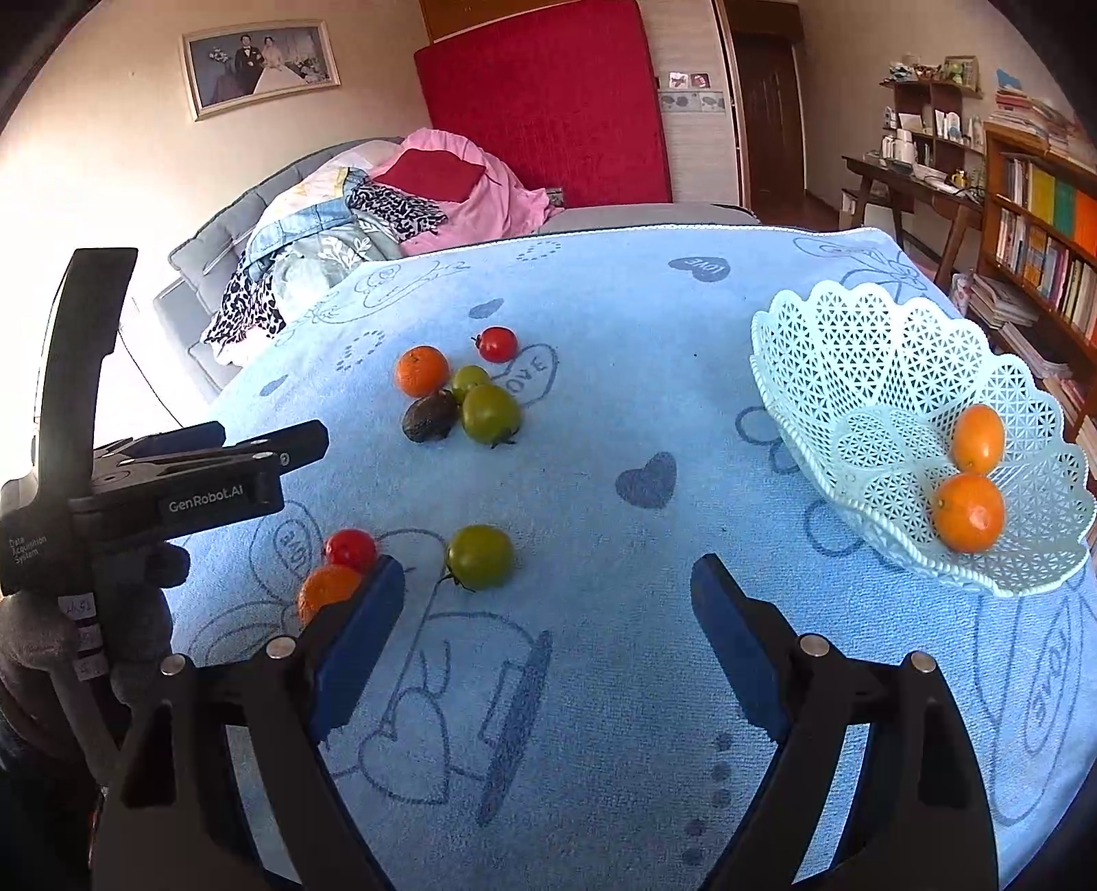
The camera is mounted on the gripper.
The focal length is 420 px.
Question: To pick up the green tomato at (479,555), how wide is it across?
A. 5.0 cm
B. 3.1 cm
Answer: B

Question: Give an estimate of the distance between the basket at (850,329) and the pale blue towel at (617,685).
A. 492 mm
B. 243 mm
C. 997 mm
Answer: B

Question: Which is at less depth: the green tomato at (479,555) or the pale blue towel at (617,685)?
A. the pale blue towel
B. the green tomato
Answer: A

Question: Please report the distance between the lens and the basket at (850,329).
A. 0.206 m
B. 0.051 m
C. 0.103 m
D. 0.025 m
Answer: A

